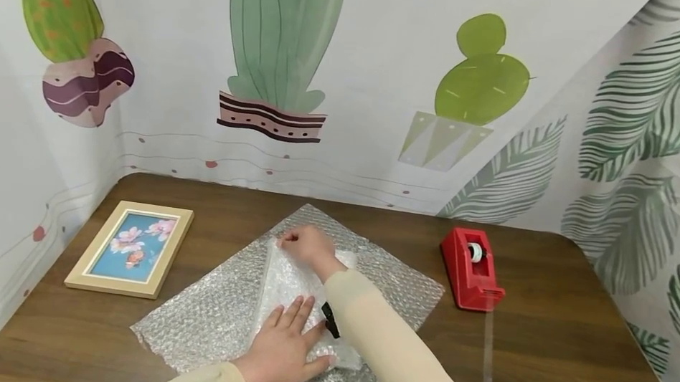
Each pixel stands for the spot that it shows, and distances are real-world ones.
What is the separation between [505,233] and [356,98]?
1.446ft

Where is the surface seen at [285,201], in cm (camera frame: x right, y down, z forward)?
(-11.9, 2.7, 72.1)

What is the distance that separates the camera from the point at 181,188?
0.689 m

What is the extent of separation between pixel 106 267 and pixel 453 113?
0.627 metres

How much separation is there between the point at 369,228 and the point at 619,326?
0.460 m

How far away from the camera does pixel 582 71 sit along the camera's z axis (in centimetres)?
49.8

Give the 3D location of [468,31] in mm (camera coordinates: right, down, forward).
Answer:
(160, -224, 452)

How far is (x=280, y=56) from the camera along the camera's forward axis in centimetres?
47.3

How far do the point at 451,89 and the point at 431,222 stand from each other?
0.323 m

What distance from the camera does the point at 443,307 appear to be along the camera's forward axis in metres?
0.596

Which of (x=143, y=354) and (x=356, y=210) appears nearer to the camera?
(x=143, y=354)

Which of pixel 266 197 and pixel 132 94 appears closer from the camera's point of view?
pixel 132 94

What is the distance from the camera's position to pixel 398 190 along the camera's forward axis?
70.2 centimetres

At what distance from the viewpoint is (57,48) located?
0.394 m

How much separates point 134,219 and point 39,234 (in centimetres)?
14.8

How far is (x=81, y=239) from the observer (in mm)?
550

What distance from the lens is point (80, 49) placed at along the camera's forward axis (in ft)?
1.362

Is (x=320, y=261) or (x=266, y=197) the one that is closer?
(x=320, y=261)

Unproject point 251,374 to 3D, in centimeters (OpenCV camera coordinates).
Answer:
(-10.4, 24.1, 38.4)

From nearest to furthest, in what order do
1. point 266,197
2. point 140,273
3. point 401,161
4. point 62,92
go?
point 62,92 < point 140,273 < point 401,161 < point 266,197

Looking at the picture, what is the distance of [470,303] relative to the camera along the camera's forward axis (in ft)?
1.909

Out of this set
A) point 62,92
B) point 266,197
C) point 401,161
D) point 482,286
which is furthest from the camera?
point 266,197

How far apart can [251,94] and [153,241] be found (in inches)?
13.35
